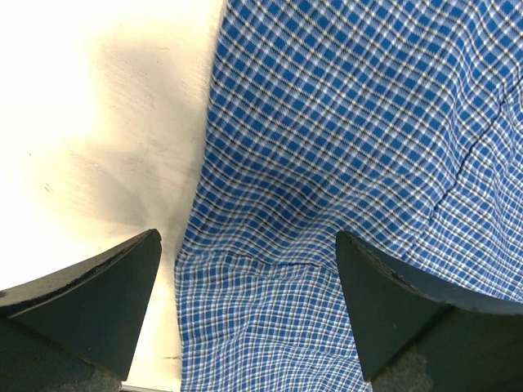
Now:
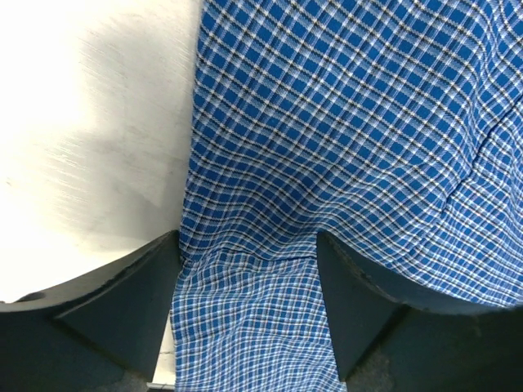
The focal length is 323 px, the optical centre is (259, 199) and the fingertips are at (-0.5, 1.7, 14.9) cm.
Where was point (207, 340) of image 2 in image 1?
[213, 343]
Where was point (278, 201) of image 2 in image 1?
[279, 208]
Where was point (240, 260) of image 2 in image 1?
[244, 263]
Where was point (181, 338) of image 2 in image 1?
[187, 339]
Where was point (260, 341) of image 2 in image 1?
[262, 348]
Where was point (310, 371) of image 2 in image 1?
[312, 381]
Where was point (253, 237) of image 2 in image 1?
[256, 243]
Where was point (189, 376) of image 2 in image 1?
[195, 379]
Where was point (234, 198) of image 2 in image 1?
[238, 207]
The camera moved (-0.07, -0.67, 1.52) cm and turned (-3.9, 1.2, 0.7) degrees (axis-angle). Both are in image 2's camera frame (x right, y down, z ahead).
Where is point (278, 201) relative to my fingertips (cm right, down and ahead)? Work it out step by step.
In image 1: (279, 208)
Lens distortion: small
Without the rotation = (279, 208) rotated by (3.9, -1.2, -0.7) degrees = (272, 186)
Disparity in y = 186 - 201 = -15 px
Pixels from centre = 186 - 199 = -13 px
Depth = (focal length · move down - pixels from centre · move ahead) / disparity = (323 · (-0.67) - (-13) · 1.52) / (-15) = (-216.41 - (-19.76)) / (-15) = -196.65 / (-15) = 13.1 cm
Right of the camera = (x - centre x) · depth / focal length = (278 - 259) · 13.1 / 323 = 0.8 cm
Down from the camera = (y - centre y) · depth / focal length = (201 - 199) · 13.1 / 323 = 0.1 cm
Offset = (right, down, depth) - fingertips = (0.8, 0.1, 13.1) - (-0.5, 1.7, 14.9) = (1.3, -1.6, -1.8) cm
Between the fingers? no
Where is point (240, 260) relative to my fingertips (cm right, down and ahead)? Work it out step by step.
In image 1: (244, 263)
Lens distortion: small
Without the rotation = (244, 263) rotated by (3.9, -1.2, -0.7) degrees = (238, 241)
Disparity in y = 241 - 260 = -19 px
Pixels from centre = 241 - 199 = 42 px
Depth = (focal length · move down - pixels from centre · move ahead) / disparity = (323 · (-0.67) - 42 · 1.52) / (-19) = (-216.41 - 63.84) / (-19) = -280.25 / (-19) = 14.8 cm
Right of the camera = (x - centre x) · depth / focal length = (240 - 259) · 14.8 / 323 = -0.9 cm
Down from the camera = (y - centre y) · depth / focal length = (260 - 199) · 14.8 / 323 = 2.8 cm
Offset = (right, down, depth) - fingertips = (-0.9, 2.8, 14.8) - (-0.5, 1.7, 14.9) = (-0.4, 1.1, -0.1) cm
Between the fingers? yes
